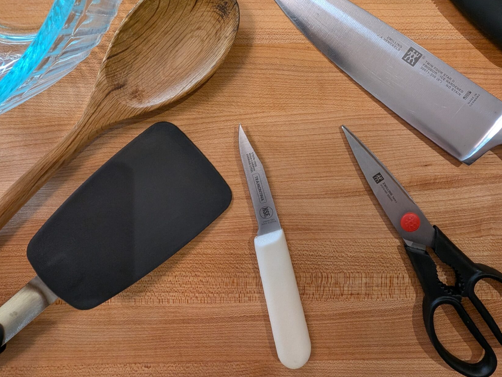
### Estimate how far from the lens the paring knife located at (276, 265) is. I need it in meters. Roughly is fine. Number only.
0.38

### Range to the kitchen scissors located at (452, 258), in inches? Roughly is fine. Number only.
15

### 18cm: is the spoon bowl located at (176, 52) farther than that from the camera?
Yes

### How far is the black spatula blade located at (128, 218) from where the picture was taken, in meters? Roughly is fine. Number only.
0.38

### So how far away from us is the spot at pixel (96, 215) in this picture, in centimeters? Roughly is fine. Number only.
38

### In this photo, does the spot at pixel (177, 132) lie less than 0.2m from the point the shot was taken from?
No

